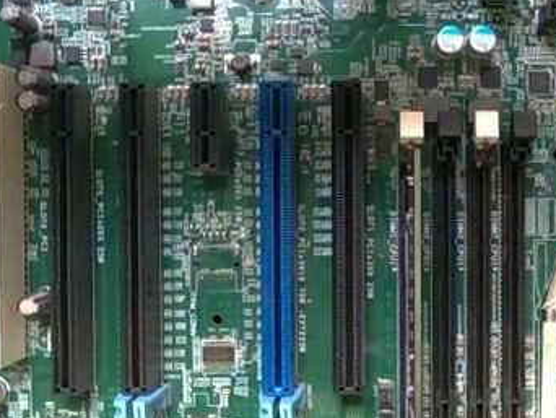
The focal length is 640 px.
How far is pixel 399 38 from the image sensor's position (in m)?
0.19

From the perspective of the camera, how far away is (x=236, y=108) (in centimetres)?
19.7

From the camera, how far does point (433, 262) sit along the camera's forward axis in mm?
187

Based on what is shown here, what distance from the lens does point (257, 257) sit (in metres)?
0.20

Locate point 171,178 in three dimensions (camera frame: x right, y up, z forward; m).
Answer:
(-0.031, 0.009, 0.199)

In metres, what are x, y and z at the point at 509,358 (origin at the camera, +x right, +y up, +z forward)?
(0.069, -0.045, 0.184)

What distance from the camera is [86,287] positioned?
0.656 ft

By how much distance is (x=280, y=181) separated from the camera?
186 millimetres

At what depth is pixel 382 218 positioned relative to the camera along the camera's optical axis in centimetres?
19.0

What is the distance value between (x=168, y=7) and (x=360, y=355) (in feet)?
0.39

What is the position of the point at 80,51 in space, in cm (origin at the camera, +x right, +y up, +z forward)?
(-5.9, 4.7, 20.2)

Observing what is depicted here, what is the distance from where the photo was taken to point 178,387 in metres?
0.20

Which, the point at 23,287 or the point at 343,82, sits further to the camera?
the point at 23,287

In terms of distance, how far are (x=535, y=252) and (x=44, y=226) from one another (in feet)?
0.49

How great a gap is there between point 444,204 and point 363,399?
64 mm

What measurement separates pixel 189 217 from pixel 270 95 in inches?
1.76

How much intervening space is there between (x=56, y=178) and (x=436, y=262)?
114mm

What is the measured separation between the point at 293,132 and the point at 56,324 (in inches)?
3.51

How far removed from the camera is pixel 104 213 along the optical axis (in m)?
0.20
